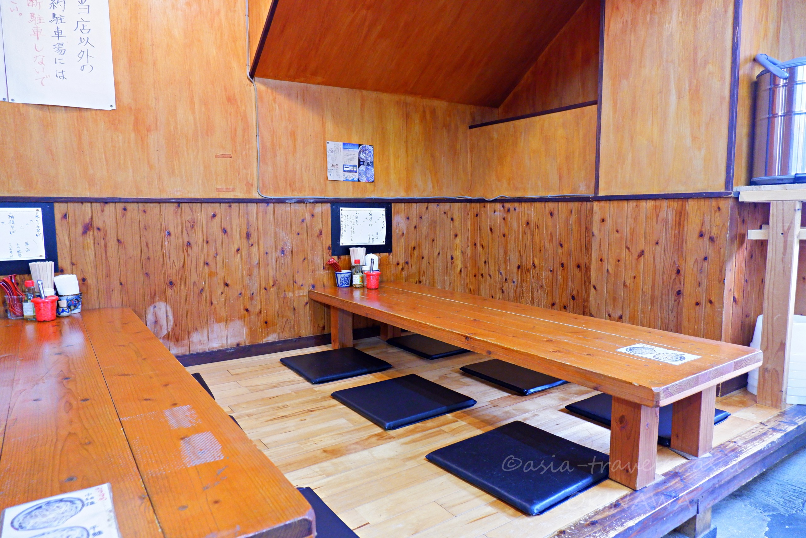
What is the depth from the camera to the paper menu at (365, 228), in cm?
303.6
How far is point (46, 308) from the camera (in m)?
2.034
